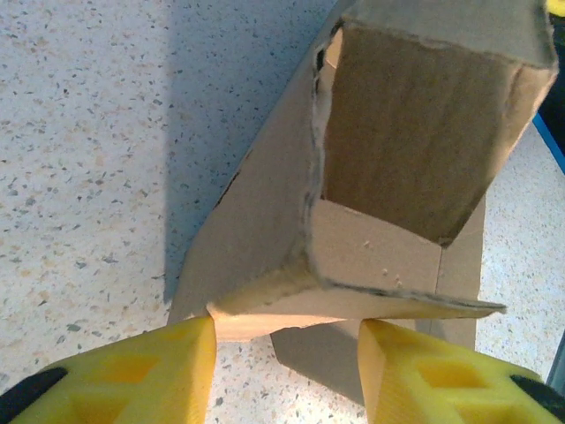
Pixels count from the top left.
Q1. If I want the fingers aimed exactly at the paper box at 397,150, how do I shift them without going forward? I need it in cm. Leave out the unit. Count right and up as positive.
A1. 2.5, 5.0

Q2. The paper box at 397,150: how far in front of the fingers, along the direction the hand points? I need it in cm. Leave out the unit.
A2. 0.8

